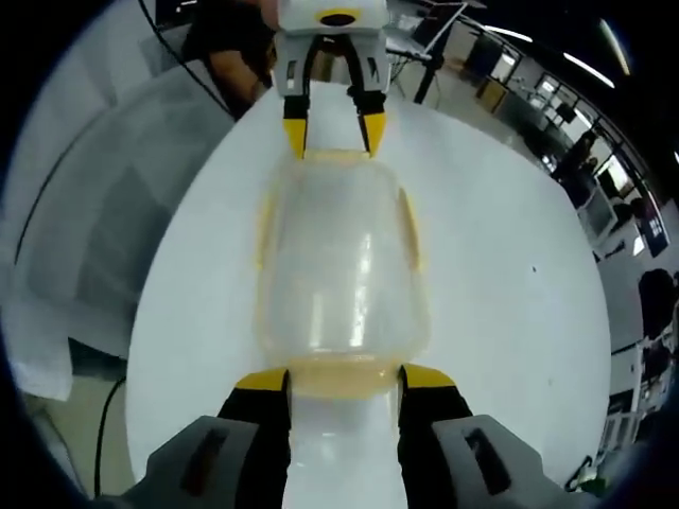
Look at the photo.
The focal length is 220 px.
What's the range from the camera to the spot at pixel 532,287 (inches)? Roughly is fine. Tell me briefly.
The spot at pixel 532,287 is at a depth of 11 in.
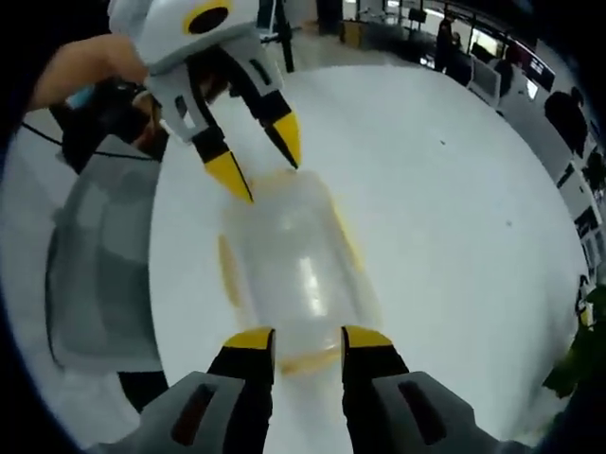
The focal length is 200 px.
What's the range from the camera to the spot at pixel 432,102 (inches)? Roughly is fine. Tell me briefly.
The spot at pixel 432,102 is at a depth of 16 in.
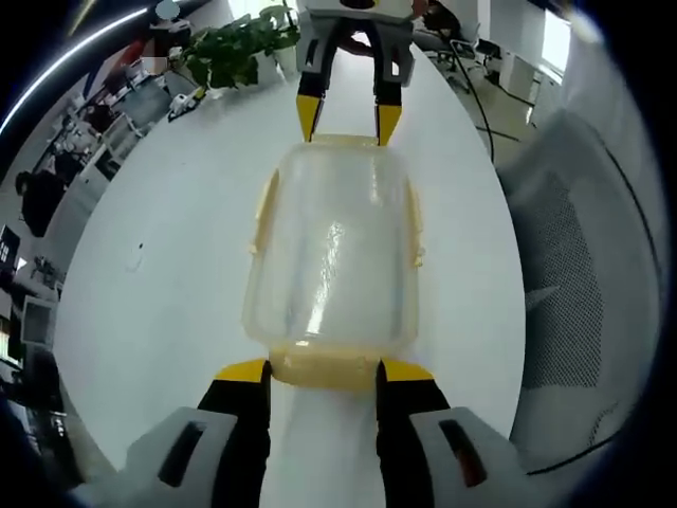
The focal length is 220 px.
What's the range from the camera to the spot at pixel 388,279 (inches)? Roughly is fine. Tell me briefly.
The spot at pixel 388,279 is at a depth of 7 in.
